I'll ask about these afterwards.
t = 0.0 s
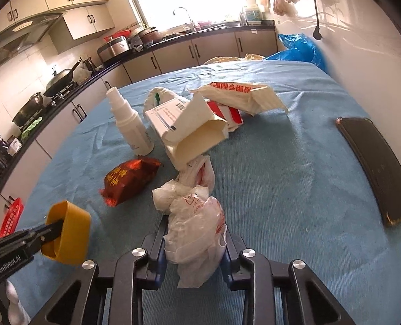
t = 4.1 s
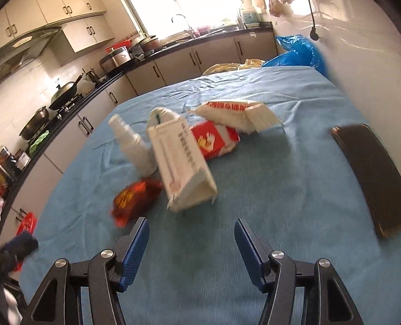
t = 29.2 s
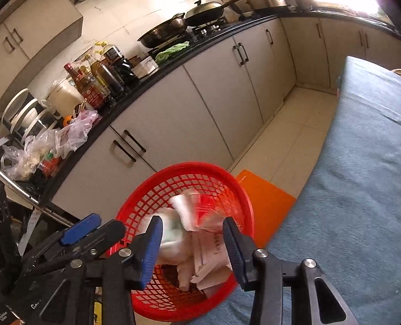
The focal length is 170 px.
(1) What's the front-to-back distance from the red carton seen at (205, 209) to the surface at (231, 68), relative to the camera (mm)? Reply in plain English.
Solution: Along the viewing axis, the surface at (231, 68) lies beyond the red carton seen at (205, 209) by 610mm.
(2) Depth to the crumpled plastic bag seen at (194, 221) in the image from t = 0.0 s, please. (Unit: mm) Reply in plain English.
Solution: The camera is separated from the crumpled plastic bag seen at (194, 221) in the image from t = 0.0 s by 85mm.
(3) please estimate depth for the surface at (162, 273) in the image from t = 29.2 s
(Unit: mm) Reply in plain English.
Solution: The z-distance from the camera to the surface at (162, 273) in the image from t = 29.2 s is 216mm.
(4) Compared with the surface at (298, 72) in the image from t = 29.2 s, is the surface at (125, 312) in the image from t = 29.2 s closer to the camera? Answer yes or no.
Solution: Yes.
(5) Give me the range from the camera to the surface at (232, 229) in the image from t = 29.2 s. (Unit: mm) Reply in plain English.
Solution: In camera coordinates, the surface at (232, 229) in the image from t = 29.2 s has a depth of 101mm.
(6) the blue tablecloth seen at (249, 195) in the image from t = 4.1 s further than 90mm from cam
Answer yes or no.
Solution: Yes.
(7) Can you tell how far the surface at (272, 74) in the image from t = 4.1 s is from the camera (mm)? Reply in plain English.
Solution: The distance from the camera to the surface at (272, 74) in the image from t = 4.1 s is 376mm.
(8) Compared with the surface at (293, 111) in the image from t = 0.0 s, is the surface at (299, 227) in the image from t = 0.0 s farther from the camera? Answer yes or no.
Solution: No.
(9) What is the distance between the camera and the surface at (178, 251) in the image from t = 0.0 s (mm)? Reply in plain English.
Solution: The range from the camera to the surface at (178, 251) in the image from t = 0.0 s is 78mm.
